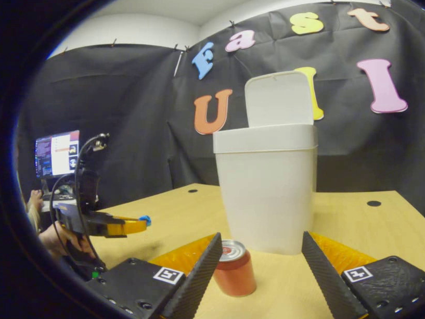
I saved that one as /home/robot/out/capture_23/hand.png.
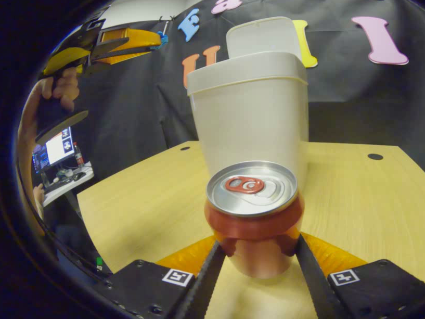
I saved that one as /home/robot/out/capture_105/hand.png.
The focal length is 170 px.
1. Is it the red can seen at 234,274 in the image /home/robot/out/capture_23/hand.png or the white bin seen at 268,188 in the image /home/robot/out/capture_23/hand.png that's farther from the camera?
The white bin
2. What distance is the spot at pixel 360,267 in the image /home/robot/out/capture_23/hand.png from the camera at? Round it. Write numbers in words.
Four centimetres
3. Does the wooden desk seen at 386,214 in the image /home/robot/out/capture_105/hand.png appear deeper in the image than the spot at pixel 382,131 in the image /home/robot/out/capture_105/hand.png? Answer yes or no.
No
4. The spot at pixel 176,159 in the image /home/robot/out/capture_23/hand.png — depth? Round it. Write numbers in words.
One hundred thirty centimetres
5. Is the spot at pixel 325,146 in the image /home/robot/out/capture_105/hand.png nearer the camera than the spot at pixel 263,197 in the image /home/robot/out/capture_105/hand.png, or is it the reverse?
The spot at pixel 263,197 in the image /home/robot/out/capture_105/hand.png
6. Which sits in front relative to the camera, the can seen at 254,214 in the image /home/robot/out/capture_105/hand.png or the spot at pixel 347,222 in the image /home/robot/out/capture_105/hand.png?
The can seen at 254,214 in the image /home/robot/out/capture_105/hand.png
